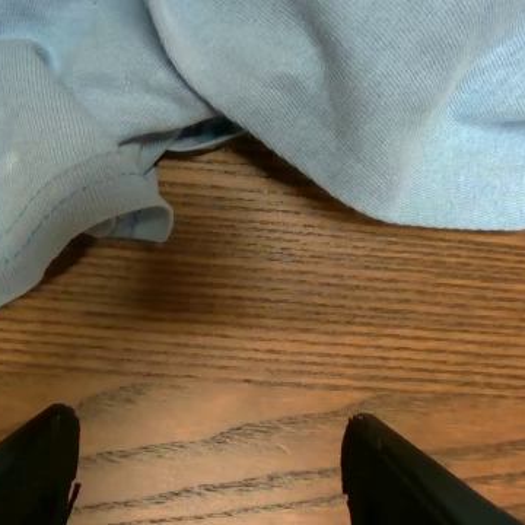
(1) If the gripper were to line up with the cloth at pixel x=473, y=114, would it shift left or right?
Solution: Right
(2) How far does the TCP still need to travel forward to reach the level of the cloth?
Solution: About 2.5 inches
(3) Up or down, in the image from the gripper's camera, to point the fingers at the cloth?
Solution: Up
